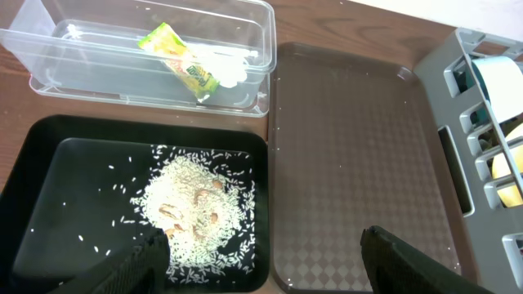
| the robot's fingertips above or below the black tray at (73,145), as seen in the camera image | Below |
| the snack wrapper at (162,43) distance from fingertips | 390 millimeters |
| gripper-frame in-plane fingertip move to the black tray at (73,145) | Left: 236 millimeters, down: 70 millimeters |
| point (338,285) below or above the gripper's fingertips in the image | Below |
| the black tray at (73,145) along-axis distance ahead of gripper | 224 millimeters |
